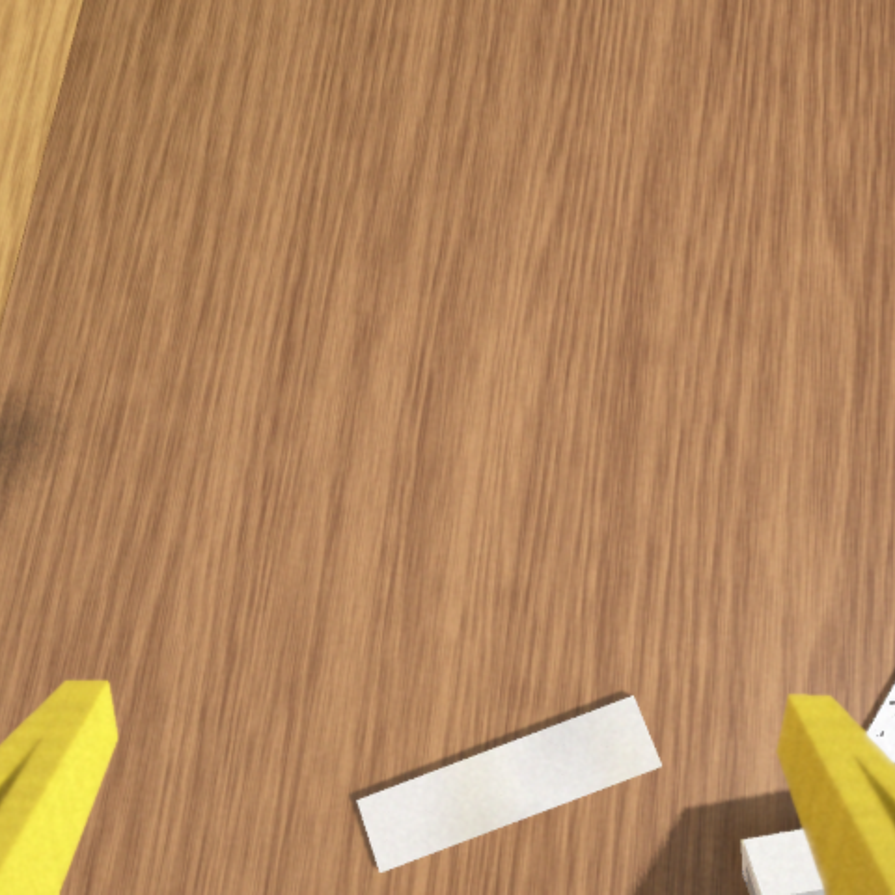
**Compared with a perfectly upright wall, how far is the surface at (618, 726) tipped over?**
90 deg.

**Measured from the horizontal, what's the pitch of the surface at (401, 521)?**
0 deg.

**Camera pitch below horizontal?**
74 deg.

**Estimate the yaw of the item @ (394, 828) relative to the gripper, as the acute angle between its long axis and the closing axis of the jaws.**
21 deg.

